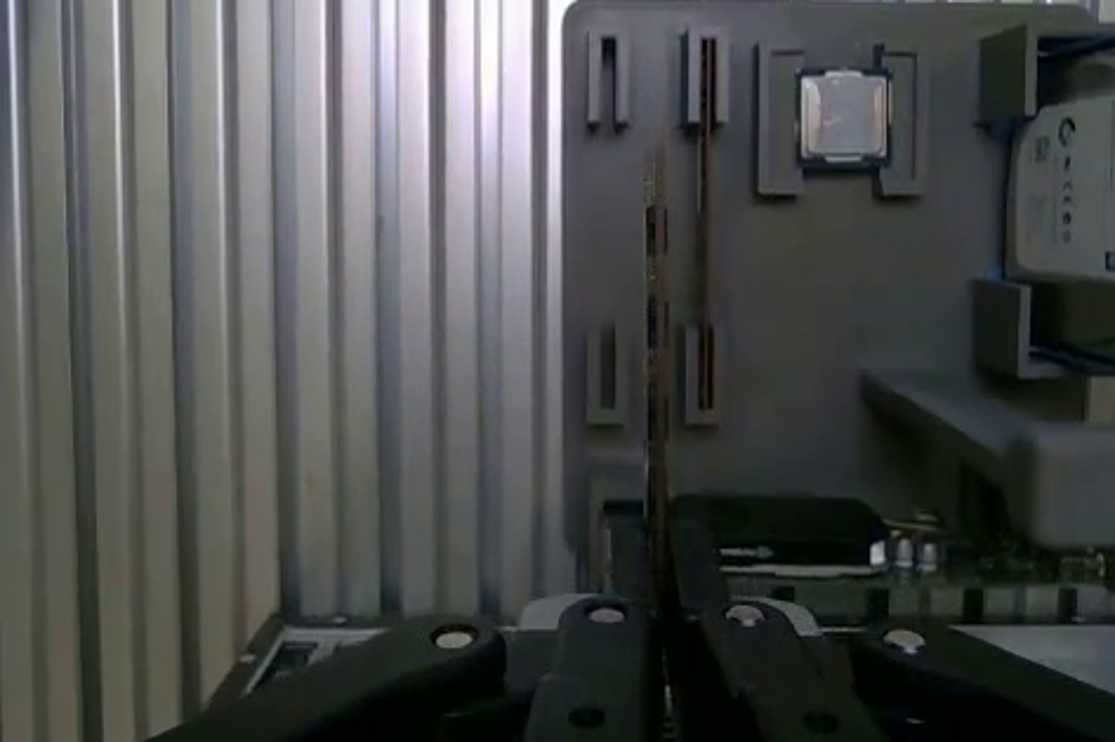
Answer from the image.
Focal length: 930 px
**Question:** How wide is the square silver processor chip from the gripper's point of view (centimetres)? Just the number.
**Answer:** 3.3

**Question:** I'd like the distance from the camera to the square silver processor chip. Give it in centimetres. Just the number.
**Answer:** 34.2

